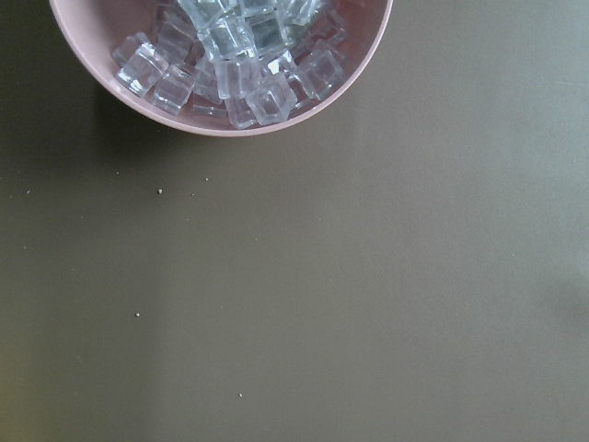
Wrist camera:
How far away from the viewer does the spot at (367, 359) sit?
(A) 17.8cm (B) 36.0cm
B
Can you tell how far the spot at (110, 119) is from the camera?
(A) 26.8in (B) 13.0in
B
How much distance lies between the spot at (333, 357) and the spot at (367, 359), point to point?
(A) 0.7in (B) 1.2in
B
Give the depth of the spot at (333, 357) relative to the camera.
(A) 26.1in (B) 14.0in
B
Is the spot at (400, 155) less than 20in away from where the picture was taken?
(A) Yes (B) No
A
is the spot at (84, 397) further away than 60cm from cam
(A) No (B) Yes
A
